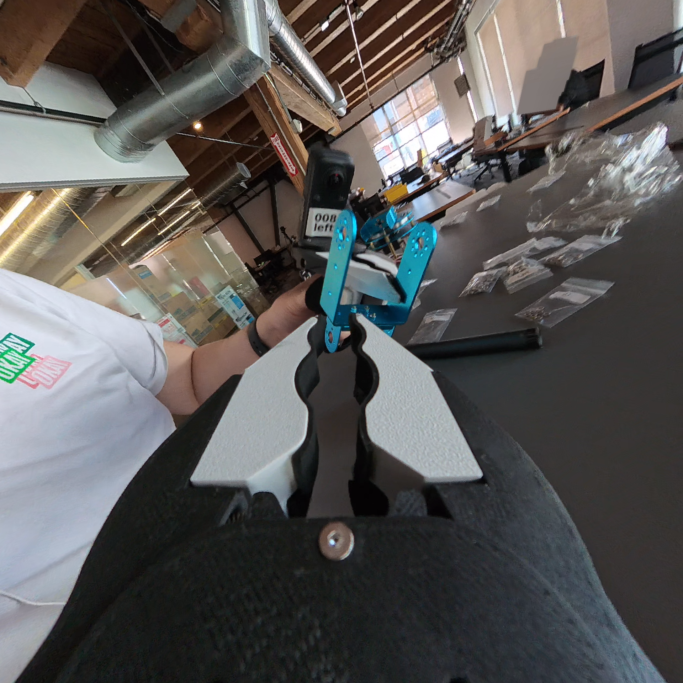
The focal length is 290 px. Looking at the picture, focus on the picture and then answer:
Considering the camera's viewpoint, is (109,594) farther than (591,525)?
No

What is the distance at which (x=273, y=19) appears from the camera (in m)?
2.560

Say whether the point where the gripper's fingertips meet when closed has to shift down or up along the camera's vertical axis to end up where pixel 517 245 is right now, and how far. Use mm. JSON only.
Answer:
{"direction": "up", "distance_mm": 118}

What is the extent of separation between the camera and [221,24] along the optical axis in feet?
7.791

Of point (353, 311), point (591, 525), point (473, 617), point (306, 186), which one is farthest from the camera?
point (306, 186)

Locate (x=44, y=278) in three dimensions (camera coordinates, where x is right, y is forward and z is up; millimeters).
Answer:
(-3710, 3582, 794)

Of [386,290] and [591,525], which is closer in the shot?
[591,525]

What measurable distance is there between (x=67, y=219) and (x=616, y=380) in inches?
185.00

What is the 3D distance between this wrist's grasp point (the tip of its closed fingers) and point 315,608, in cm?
12.2

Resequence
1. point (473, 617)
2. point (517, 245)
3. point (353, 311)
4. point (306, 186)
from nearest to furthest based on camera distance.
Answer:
point (473, 617) < point (353, 311) < point (306, 186) < point (517, 245)

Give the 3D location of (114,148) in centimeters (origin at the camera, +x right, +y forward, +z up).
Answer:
(-215.2, 271.1, 182.9)

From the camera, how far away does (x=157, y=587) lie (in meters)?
0.045

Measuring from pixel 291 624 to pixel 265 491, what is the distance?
2.7 centimetres

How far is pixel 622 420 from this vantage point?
0.516ft

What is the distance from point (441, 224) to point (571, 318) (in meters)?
0.500

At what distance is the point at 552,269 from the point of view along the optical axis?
0.998ft

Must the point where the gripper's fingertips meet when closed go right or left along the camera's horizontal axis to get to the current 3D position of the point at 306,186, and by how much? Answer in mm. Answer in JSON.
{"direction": "left", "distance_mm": 33}

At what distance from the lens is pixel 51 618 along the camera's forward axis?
0.678 feet

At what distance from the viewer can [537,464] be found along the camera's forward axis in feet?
0.530

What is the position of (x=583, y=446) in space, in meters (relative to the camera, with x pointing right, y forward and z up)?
(0.132, 0.157, -0.057)

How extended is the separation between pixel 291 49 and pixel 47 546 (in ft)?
14.942

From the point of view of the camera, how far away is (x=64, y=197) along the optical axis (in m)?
2.899

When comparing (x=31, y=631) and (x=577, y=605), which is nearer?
(x=577, y=605)

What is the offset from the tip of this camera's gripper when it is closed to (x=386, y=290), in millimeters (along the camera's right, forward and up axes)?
(33, 47, 23)

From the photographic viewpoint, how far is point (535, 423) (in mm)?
180

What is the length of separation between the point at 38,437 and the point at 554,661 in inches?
13.76

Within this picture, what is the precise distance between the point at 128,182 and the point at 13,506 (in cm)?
372.1
